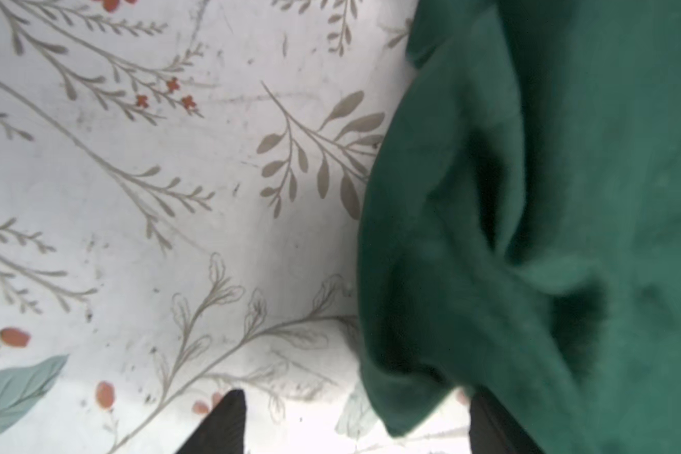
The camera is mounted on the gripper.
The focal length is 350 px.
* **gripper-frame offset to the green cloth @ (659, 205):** right 0.104 metres, up 0.037 metres, forward 0.043 metres
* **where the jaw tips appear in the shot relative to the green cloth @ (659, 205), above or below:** below
